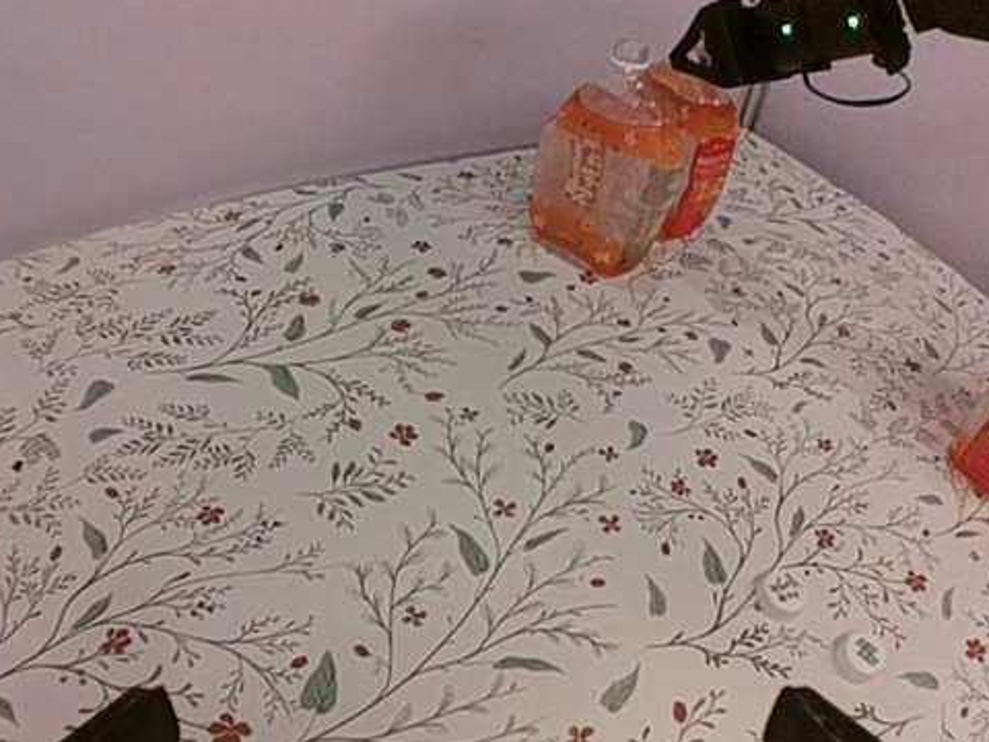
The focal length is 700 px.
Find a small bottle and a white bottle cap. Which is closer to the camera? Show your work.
Small bottle: at (608, 178), depth ~ 52.5 cm
White bottle cap: at (860, 656), depth ~ 33.0 cm
Comparison: 33.0 < 52.5
Closer: white bottle cap
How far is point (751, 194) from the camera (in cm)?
75.6
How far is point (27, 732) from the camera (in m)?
0.261
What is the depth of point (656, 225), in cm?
53.9
